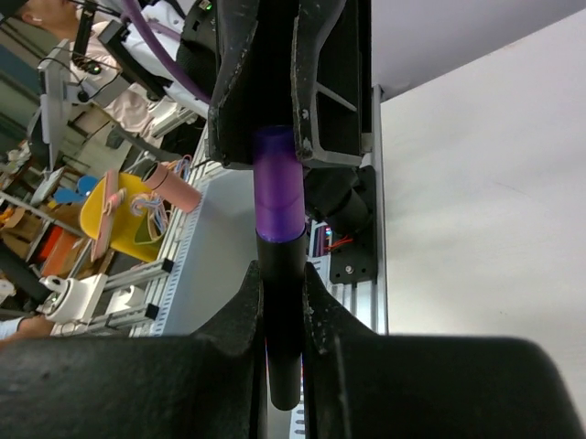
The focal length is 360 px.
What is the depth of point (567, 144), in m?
0.409
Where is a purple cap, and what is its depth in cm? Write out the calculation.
Position in the image: (279, 200)
Edges: (276, 126), (281, 241)
Size in the image = sqrt((281 - 276)^2 + (241 - 126)^2) = 115 px
Physical size ≈ 3.2 cm
Distance = focal length * physical size / size in the image = 360 * 3.2 / 115 = 10.0 cm
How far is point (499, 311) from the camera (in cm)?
36.4
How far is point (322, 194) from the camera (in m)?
0.438
